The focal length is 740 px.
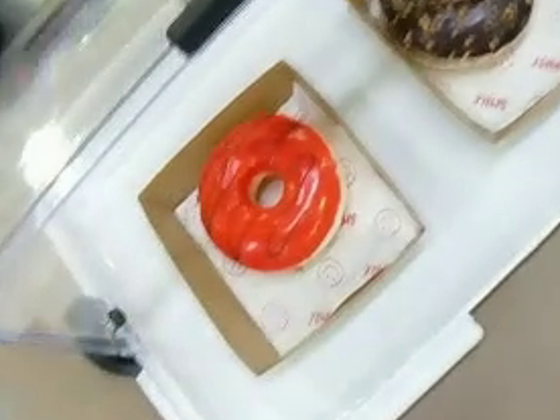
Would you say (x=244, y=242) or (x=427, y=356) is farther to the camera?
(x=244, y=242)

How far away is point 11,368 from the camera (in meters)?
0.531

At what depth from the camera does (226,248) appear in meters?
0.433

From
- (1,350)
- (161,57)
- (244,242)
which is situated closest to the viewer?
(161,57)

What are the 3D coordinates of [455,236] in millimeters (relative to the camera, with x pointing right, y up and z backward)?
(99, -15, -406)

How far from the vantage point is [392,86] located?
1.431ft

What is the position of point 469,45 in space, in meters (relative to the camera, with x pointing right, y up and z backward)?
(0.105, 0.093, -0.398)

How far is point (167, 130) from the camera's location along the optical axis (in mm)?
499

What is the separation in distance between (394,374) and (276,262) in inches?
3.63

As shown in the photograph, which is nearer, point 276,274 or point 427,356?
point 427,356

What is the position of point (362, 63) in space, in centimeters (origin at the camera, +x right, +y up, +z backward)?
(4.9, 9.0, -44.6)

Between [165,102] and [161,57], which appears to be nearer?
[161,57]

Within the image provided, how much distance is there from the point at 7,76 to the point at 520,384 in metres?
0.323

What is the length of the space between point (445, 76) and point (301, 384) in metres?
0.200

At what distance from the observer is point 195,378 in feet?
1.466

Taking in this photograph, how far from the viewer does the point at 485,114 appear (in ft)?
1.342

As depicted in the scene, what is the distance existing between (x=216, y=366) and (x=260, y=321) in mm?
40

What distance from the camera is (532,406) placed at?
1.262 feet

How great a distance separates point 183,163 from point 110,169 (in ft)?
0.244

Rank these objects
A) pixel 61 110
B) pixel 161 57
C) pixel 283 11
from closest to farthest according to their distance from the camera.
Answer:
pixel 161 57 < pixel 61 110 < pixel 283 11

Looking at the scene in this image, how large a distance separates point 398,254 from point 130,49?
196mm

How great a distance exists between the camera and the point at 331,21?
1.512ft

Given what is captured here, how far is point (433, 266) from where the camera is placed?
0.408 m
